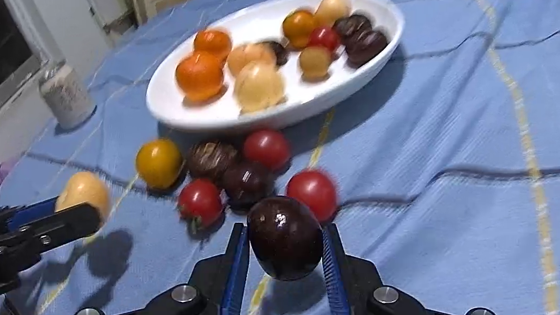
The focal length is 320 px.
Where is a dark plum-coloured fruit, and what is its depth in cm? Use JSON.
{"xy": [285, 244], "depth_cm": 11.0}
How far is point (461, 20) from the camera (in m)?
0.29
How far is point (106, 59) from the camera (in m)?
0.56
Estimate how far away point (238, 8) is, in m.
0.54
